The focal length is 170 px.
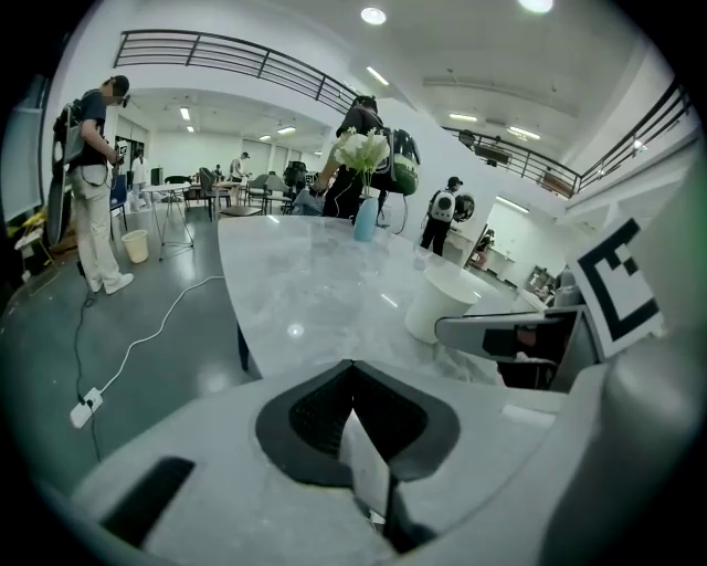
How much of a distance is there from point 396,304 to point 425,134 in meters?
4.403

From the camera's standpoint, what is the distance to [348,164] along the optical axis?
414 mm

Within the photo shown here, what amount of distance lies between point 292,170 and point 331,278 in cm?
394.0

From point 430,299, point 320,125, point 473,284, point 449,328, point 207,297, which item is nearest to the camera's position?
point 449,328

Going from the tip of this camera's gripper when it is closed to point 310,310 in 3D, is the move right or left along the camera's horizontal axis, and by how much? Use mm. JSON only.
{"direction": "left", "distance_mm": 57}

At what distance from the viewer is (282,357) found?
12.8cm

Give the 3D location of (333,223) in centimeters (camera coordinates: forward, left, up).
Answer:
(56.6, 7.3, 19.2)

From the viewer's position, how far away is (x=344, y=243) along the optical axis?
413mm

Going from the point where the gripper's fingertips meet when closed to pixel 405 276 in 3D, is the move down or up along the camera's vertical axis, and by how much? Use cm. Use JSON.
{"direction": "up", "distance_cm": 5.7}

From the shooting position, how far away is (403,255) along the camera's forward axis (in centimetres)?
47.6

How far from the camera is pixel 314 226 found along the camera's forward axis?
1.600 ft

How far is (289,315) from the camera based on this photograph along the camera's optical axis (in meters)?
0.171

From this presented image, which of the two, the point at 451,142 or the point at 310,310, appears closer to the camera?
the point at 310,310

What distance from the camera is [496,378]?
159 millimetres

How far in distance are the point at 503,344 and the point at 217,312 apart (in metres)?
1.361

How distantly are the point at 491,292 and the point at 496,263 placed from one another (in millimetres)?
5342

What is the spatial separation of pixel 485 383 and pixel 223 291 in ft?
5.048

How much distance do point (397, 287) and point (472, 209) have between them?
3.476 m

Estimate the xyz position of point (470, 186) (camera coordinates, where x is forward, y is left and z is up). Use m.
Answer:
(2.694, -2.317, 1.848)

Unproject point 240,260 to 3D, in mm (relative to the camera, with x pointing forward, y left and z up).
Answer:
(229, 176, 28)

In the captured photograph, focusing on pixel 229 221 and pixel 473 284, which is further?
pixel 473 284

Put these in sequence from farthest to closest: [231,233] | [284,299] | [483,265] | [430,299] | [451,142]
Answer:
[483,265] → [451,142] → [231,233] → [284,299] → [430,299]

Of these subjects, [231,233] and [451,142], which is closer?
[231,233]

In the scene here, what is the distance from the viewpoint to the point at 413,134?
2968 mm

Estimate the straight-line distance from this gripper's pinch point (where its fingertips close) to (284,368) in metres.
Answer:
0.068

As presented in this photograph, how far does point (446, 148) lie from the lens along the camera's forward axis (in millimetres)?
2710

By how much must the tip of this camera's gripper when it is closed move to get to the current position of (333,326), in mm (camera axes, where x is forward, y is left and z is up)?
(66, 31, 1)
